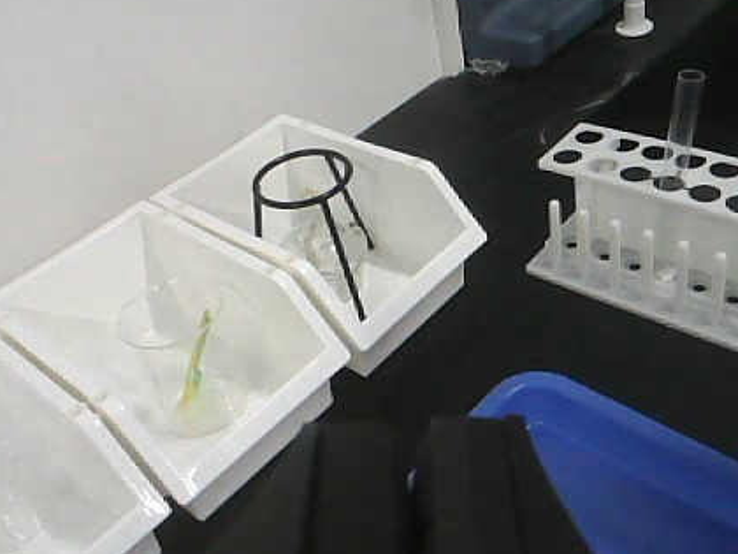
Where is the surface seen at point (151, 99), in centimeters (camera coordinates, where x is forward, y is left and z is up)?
(78.3, 19.1, 15.7)

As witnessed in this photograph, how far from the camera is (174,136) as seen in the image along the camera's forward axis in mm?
814

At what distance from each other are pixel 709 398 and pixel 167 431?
0.392m

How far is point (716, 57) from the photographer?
3.489 feet

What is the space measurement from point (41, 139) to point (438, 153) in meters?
0.385

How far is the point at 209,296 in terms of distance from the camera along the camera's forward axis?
677 millimetres

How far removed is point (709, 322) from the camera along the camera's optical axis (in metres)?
0.644

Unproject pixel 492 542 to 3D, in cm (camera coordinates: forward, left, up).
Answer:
(8.8, -1.3, -2.7)

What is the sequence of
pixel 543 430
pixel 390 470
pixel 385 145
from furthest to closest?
1. pixel 385 145
2. pixel 543 430
3. pixel 390 470

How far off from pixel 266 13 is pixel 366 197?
225mm

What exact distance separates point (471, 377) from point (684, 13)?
0.619 meters

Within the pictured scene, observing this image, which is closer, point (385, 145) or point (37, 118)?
point (37, 118)

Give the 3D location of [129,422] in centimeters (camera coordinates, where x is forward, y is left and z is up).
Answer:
(55.7, 14.9, -9.1)

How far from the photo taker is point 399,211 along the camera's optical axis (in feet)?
2.390

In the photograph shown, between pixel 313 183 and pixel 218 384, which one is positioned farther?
pixel 313 183

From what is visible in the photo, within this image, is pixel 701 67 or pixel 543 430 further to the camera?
pixel 701 67

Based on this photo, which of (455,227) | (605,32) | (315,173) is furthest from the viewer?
(605,32)

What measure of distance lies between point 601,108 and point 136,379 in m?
0.553

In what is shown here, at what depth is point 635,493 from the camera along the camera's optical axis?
0.557 metres

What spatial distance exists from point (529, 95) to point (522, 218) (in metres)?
0.223

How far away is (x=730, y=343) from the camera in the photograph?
631mm

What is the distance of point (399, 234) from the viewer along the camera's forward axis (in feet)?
2.431

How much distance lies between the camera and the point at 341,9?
903mm
